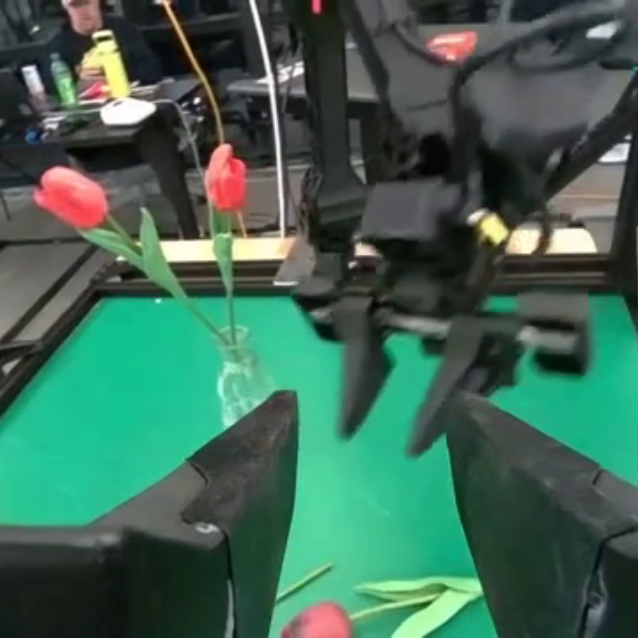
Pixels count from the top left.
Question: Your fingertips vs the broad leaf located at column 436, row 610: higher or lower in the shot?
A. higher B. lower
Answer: A

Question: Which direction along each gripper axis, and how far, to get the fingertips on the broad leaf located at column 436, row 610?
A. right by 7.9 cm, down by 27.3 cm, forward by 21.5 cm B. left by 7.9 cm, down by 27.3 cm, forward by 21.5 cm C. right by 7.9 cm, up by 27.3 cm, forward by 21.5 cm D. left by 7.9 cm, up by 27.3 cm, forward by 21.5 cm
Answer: A

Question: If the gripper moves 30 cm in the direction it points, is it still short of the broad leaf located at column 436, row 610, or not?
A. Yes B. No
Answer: B

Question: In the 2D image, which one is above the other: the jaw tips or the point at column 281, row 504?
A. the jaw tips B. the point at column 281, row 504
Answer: A

